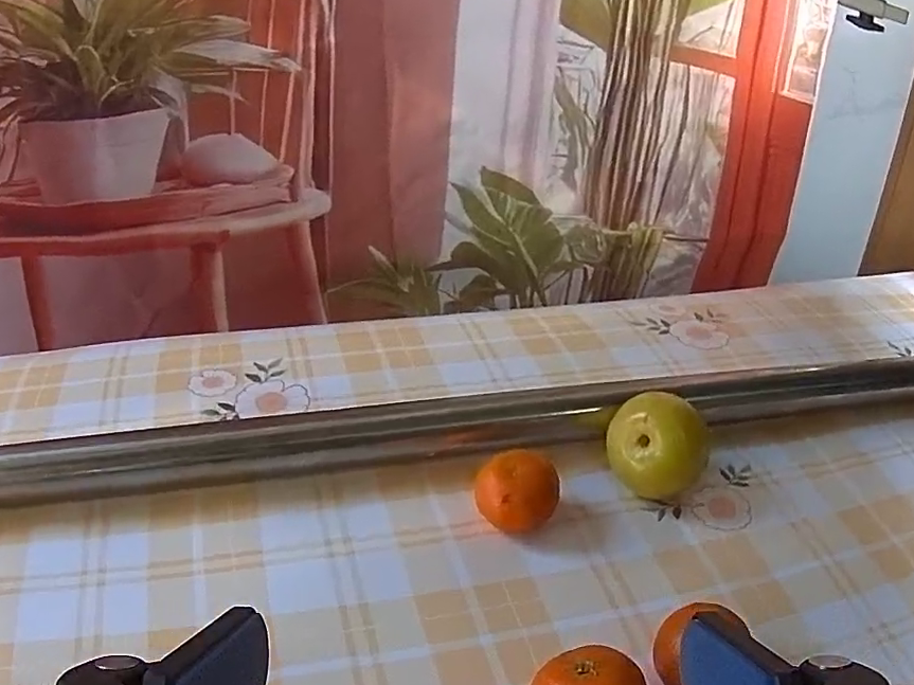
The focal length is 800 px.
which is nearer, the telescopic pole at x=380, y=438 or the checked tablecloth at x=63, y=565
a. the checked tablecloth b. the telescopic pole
a

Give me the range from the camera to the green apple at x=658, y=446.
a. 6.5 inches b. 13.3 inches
b

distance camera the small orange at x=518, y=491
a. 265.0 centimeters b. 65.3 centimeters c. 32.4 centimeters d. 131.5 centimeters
c

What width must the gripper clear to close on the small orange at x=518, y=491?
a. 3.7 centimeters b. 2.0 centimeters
a

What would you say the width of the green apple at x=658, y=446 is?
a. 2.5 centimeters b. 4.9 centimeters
b

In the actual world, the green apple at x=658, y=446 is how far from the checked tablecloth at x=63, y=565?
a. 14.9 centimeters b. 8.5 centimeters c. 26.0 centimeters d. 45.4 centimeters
c

